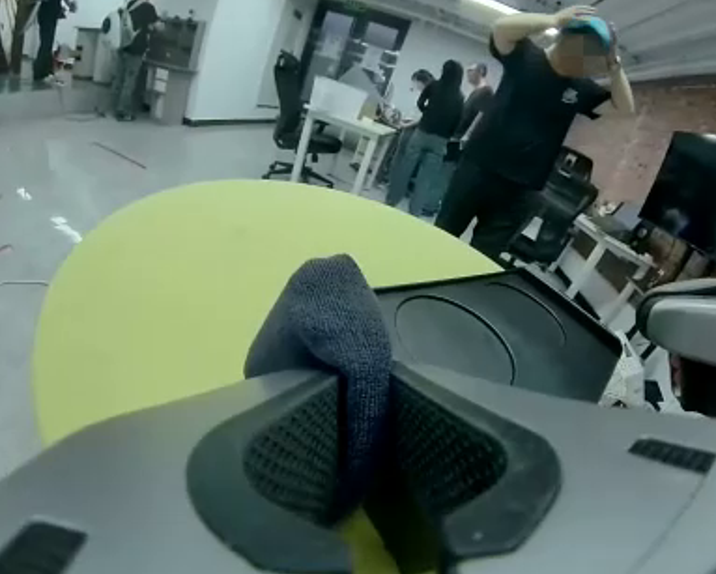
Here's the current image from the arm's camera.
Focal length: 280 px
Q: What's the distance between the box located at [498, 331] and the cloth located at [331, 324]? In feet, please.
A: roughly 0.5 ft
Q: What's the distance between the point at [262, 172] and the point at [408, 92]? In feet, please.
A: roughly 11.2 ft
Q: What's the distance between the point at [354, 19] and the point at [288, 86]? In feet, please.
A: roughly 11.7 ft
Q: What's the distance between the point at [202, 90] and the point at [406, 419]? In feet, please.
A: roughly 13.5 ft
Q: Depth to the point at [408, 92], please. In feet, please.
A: It's roughly 13.7 ft from the lens.
